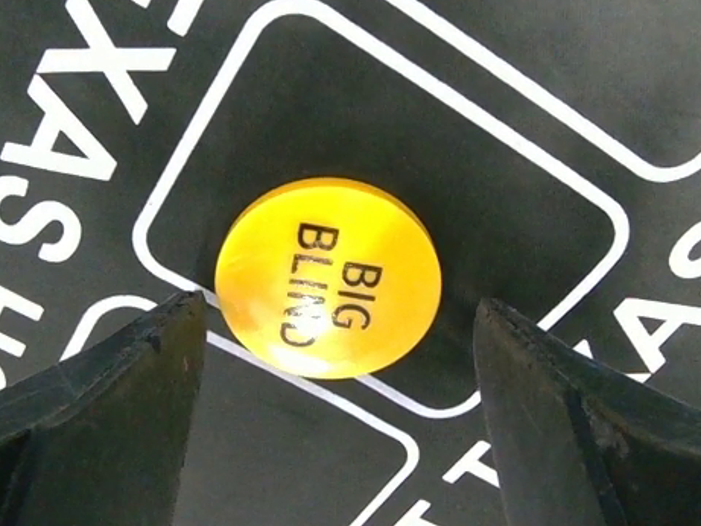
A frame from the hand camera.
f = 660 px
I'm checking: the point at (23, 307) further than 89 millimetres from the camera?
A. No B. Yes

B

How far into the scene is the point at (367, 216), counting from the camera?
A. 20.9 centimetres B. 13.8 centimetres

B

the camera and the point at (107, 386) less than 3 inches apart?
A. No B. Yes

A

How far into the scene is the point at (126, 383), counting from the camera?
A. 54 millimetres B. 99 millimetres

B

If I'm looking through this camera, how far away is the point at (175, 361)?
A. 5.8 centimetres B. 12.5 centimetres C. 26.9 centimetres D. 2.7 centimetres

B

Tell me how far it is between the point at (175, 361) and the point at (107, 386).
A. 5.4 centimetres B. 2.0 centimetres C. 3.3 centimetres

C

